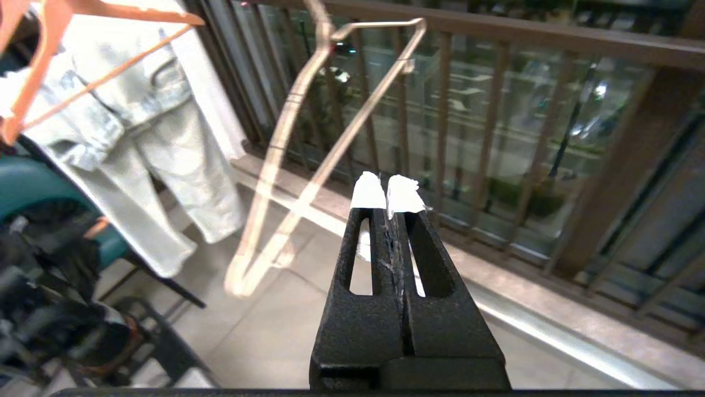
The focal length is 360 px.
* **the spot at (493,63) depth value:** 73.3 cm
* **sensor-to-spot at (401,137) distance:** 106.7 cm
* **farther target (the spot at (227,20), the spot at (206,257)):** the spot at (206,257)
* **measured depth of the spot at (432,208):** 124.7 cm
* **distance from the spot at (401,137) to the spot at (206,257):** 121.3 cm
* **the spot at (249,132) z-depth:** 167.4 cm
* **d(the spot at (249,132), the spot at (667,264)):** 156.4 cm
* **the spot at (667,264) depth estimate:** 84.3 cm
